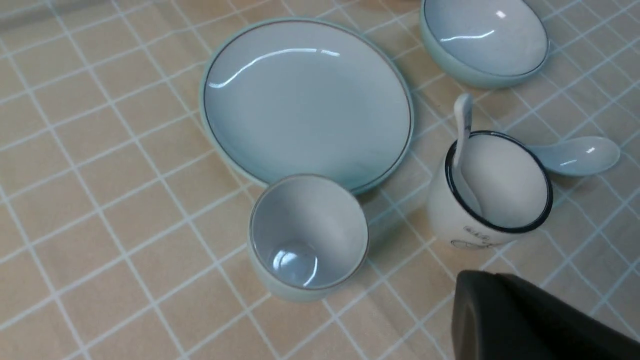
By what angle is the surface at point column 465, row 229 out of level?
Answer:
85 deg
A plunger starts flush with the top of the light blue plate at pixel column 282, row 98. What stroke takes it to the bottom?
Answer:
1.4 cm
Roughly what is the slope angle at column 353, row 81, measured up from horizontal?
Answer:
10 deg
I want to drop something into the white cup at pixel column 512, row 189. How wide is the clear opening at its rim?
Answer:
7.1 cm
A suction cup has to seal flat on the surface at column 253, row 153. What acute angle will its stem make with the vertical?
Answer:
16 deg
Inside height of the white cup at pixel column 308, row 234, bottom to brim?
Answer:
7.2 cm
